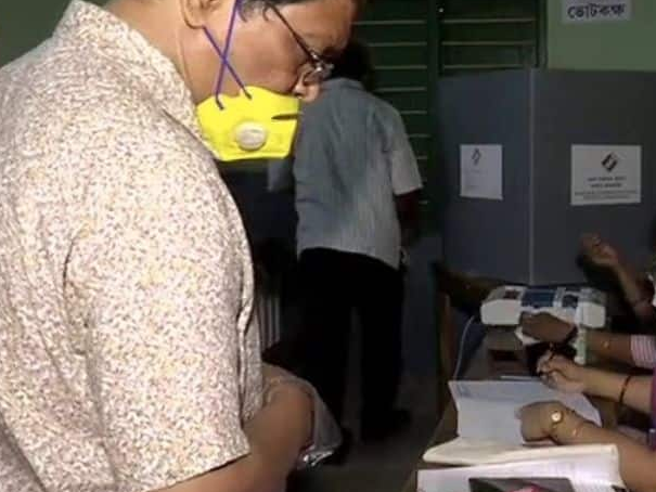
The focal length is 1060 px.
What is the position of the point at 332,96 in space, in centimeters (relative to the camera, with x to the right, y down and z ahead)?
(1, -51, 360)

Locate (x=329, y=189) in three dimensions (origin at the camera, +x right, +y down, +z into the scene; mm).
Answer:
(4, -197, 3666)

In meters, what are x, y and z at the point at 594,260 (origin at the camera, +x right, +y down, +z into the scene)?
(0.66, 0.04, 2.61)

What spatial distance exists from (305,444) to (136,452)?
0.77 feet

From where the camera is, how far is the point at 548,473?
1544 millimetres

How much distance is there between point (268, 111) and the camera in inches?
37.2

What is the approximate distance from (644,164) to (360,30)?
5.82ft

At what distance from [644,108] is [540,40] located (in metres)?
1.70

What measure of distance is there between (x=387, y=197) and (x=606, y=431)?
6.99 feet

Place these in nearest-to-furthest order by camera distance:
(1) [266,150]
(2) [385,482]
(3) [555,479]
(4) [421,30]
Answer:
(1) [266,150] → (3) [555,479] → (2) [385,482] → (4) [421,30]

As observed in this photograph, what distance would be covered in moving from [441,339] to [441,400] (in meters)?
0.23

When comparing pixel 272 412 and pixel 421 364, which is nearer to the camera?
pixel 272 412

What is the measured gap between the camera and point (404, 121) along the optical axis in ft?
14.5

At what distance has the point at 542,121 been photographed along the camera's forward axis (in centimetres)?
260

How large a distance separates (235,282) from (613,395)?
4.88 ft

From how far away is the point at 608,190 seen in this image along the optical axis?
2.68 m

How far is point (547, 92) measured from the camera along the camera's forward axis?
8.50 feet

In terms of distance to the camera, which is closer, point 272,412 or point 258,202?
point 272,412

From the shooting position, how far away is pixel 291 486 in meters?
3.48

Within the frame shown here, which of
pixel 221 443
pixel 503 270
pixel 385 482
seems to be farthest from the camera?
pixel 385 482

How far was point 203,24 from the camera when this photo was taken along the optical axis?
82 cm

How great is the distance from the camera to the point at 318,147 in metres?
3.65
